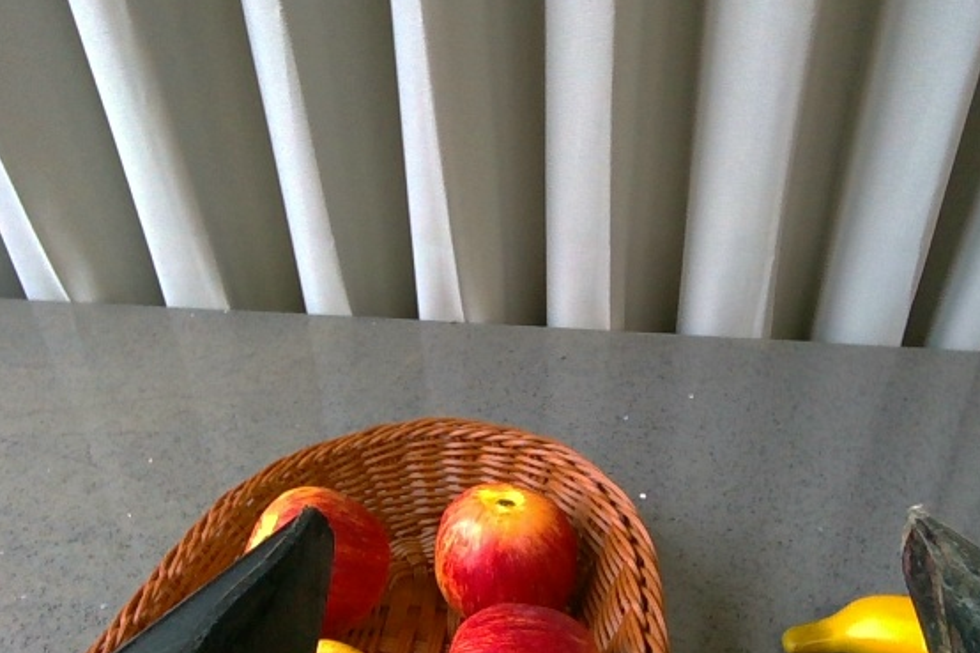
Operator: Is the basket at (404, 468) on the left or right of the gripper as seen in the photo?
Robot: Left
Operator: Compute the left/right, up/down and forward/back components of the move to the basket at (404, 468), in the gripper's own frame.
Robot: Left 9.6 centimetres; down 18.9 centimetres; forward 27.0 centimetres
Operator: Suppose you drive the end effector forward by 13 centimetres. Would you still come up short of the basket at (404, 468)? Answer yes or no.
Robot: Yes
